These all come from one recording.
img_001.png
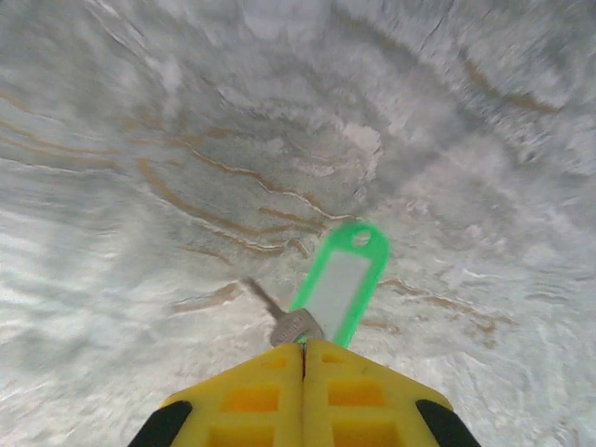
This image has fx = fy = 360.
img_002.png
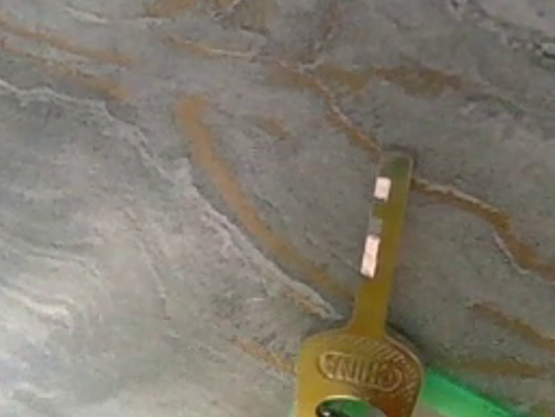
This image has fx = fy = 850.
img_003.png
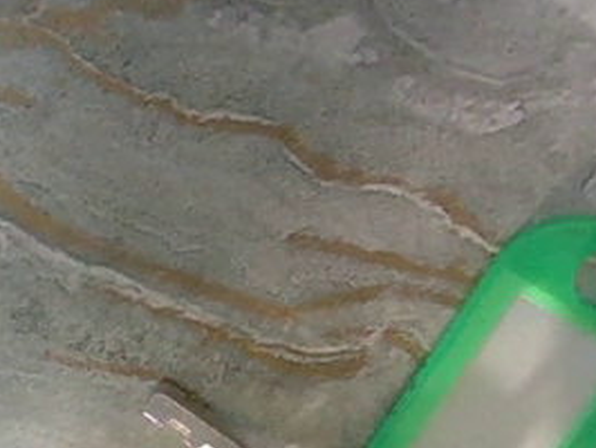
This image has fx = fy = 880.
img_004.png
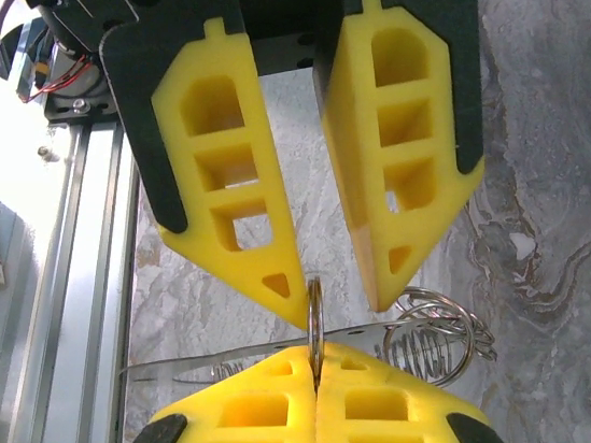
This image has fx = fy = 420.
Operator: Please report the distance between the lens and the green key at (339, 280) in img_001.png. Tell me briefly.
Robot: It's 124 millimetres away.
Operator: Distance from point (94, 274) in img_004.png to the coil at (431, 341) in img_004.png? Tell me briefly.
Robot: Around 248 millimetres.
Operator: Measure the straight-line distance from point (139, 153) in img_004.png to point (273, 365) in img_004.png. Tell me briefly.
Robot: It's about 48 millimetres.
